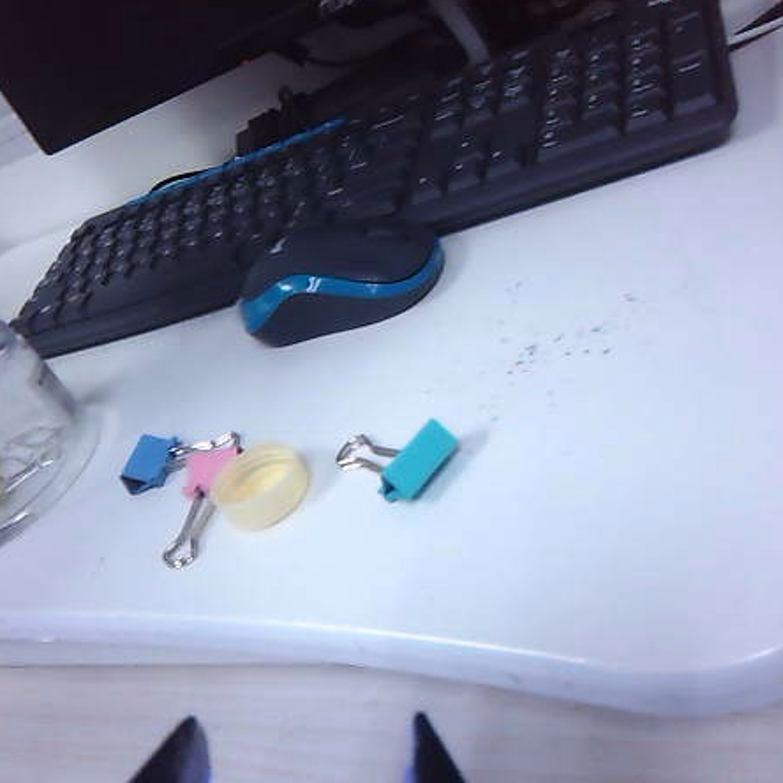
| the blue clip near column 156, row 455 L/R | left |
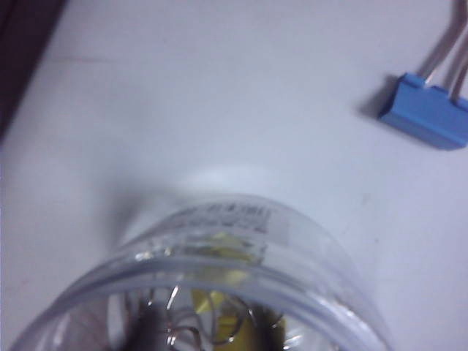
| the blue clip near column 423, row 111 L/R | right |
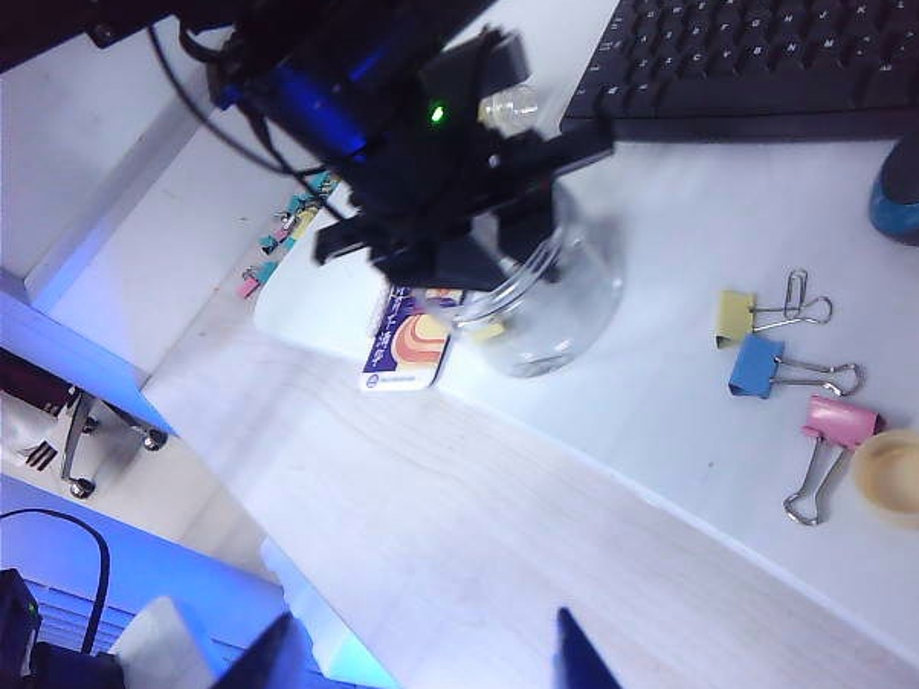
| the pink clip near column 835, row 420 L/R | right |
